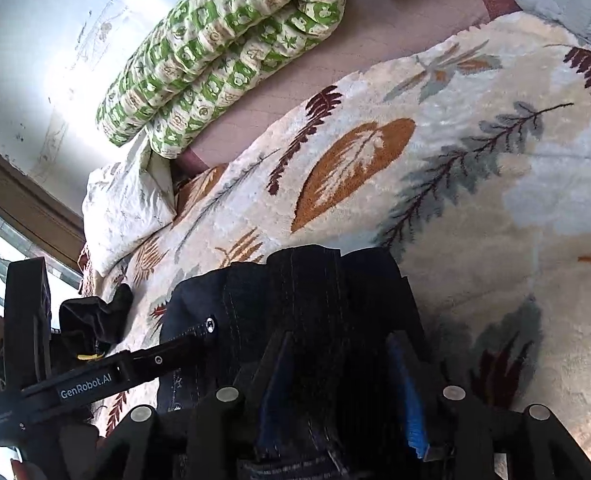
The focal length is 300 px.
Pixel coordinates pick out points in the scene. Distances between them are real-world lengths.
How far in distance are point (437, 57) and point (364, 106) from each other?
0.138 meters

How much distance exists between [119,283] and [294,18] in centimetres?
71.7

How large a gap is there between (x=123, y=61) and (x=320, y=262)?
3.141ft

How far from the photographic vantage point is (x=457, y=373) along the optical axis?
0.435 ft

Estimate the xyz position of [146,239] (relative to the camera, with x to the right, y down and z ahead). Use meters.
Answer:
(-0.353, -0.006, 0.640)

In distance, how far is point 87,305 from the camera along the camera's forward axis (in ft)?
1.635

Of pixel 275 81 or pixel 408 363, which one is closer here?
pixel 408 363

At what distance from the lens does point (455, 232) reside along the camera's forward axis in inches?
7.16

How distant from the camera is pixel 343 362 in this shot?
0.123 meters

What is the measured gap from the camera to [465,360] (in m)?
0.133

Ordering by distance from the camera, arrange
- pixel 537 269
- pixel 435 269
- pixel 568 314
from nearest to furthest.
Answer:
pixel 568 314
pixel 537 269
pixel 435 269

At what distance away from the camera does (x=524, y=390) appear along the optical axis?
0.101 metres

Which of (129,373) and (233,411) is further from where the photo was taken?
(129,373)

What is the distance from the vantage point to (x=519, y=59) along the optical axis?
218 mm

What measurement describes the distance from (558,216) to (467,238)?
0.066 m

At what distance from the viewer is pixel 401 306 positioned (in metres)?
0.143

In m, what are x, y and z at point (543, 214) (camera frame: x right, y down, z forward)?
(0.155, -0.019, 0.139)

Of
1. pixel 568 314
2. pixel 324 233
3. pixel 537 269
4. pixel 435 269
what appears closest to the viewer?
pixel 568 314

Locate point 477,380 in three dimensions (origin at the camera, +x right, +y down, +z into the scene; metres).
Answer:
(0.095, 0.074, 0.122)

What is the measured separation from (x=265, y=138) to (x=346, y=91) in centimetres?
16.6

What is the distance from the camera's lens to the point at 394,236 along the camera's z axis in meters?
0.217

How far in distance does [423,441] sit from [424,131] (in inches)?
10.55

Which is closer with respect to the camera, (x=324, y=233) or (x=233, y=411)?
(x=233, y=411)
